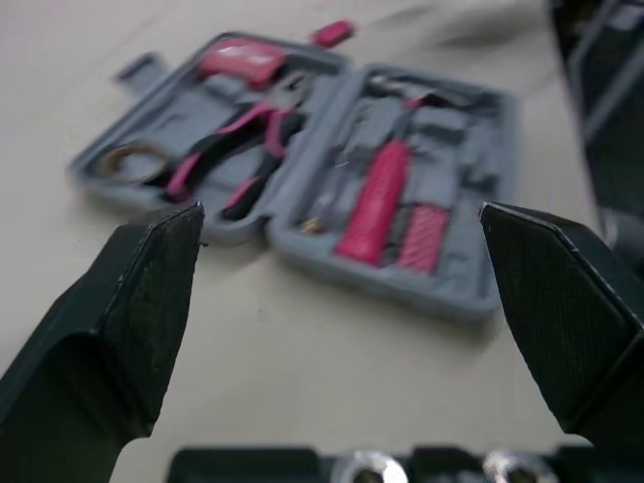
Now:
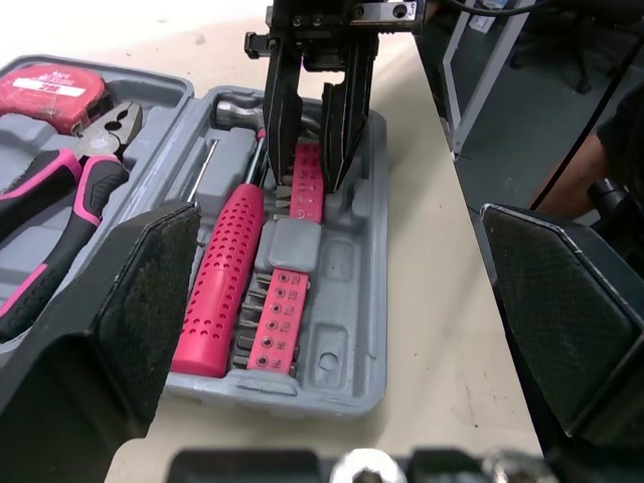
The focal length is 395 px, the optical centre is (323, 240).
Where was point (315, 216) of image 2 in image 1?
[453, 170]
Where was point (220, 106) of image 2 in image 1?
[373, 79]
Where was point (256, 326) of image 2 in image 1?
[401, 243]
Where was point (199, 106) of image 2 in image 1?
[355, 78]
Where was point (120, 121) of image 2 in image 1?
[295, 85]
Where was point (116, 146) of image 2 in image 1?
[293, 103]
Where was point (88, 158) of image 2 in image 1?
[273, 110]
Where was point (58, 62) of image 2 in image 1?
[249, 38]
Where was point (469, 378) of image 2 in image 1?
hidden
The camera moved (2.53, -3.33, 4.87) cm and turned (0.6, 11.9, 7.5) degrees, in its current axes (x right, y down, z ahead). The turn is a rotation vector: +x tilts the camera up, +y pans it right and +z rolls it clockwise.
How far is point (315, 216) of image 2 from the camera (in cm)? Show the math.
Match in image 1: (453, 170)
Lens distortion: small
With the camera's turn undone = (453, 170) rotated by (-0.6, -11.9, -7.5) degrees = (357, 167)
Disparity in y = 167 - 216 = -49 px
Pixels from centre = 167 - 240 = -73 px
Depth = (focal length * move down - pixels from centre * move ahead) / disparity = (395 * (-3.33) - (-73) * 4.87) / (-49) = (-1315.35 - (-355.51)) / (-49) = -959.84 / (-49) = 19.6 cm
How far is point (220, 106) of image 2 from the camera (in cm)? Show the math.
Match in image 1: (373, 79)
Lens distortion: small
With the camera's turn undone = (373, 79) rotated by (-0.6, -11.9, -7.5) degrees = (270, 84)
Disparity in x = 270 - 220 = 50 px
Pixels from centre = 270 - 323 = -53 px
Depth = (focal length * move right - pixels from centre * move ahead) / disparity = (395 * 2.53 - (-53) * 4.87) / 50 = (999.35 - (-258.11)) / 50 = 1257.46 / 50 = 25.1 cm
